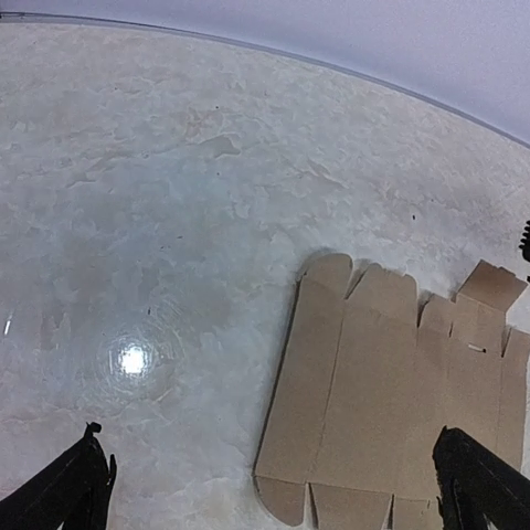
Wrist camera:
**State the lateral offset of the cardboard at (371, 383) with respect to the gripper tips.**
0.098m right

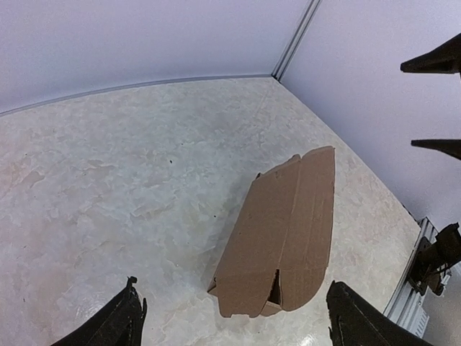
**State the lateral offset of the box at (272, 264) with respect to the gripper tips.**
0.038m right

